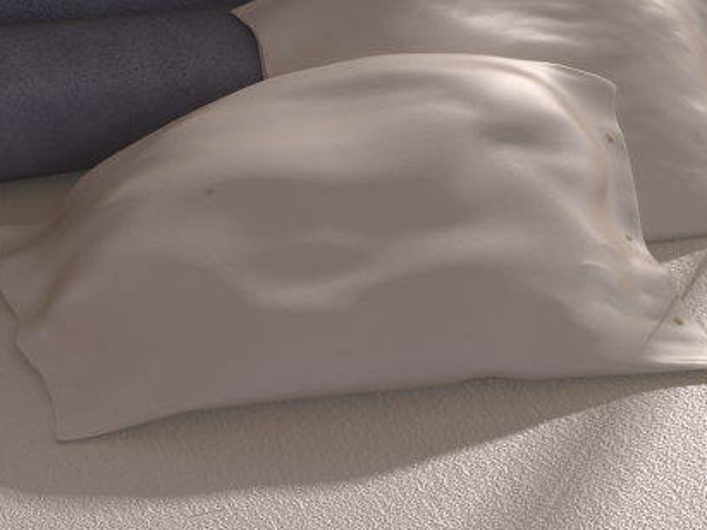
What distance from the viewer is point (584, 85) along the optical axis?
79.9 inches

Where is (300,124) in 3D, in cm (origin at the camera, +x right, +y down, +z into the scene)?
(-6, -17, 183)

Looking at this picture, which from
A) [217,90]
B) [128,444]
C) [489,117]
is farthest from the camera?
[217,90]

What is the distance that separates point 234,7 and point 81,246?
49 centimetres

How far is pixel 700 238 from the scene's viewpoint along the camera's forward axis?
6.84 ft

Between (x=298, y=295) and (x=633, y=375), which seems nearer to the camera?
(x=298, y=295)

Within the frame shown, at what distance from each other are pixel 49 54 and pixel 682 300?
0.86 m

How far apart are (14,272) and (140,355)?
233 mm

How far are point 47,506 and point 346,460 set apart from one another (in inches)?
12.8

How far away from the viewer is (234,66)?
1997 millimetres

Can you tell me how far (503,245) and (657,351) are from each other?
0.78ft

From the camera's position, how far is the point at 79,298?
1.68m

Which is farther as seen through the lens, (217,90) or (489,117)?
(217,90)

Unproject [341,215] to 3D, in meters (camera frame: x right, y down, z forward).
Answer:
(-0.01, -0.06, 1.75)

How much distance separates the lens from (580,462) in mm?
1691

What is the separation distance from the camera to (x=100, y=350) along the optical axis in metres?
1.67

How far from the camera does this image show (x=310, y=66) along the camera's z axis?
2011 mm

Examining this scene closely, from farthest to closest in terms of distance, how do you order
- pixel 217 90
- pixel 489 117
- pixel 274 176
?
1. pixel 217 90
2. pixel 489 117
3. pixel 274 176

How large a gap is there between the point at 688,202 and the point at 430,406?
551 millimetres

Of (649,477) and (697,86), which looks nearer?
(649,477)

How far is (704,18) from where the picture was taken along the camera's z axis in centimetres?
227

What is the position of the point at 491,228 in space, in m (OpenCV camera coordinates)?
(0.16, -0.04, 1.79)

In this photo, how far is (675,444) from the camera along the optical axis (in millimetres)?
1735
